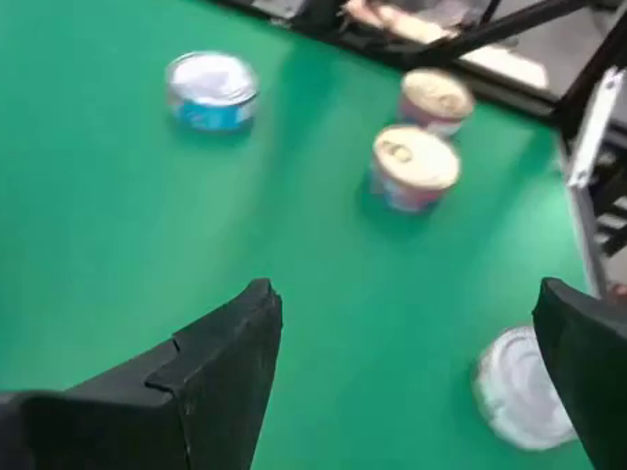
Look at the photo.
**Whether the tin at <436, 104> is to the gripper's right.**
yes

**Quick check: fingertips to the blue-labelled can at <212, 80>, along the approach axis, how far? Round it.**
0.34m

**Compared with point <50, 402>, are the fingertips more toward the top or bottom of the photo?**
top

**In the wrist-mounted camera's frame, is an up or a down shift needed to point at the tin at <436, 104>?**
up

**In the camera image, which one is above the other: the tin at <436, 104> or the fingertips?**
the tin at <436, 104>

